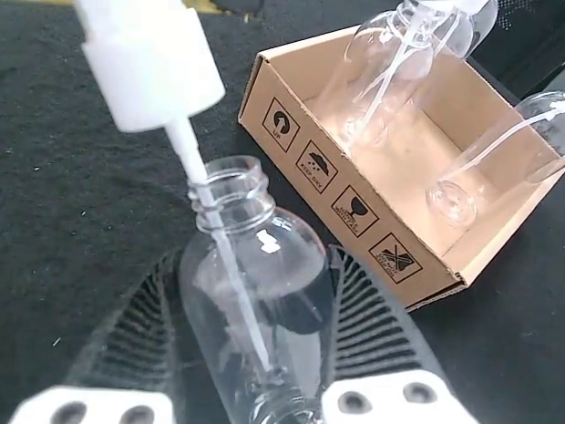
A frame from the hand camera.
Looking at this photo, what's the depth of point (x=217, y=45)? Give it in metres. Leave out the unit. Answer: 0.290
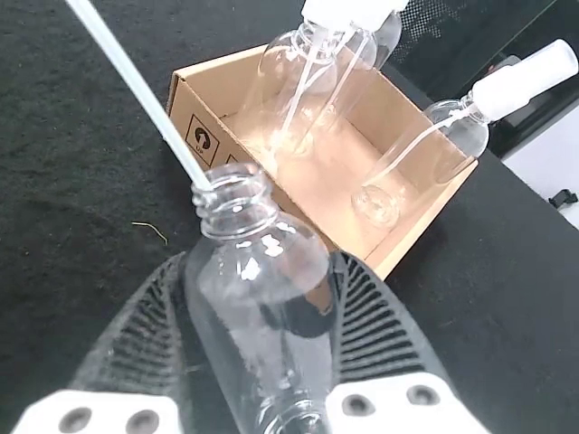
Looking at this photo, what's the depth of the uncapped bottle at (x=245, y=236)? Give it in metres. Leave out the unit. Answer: 0.121
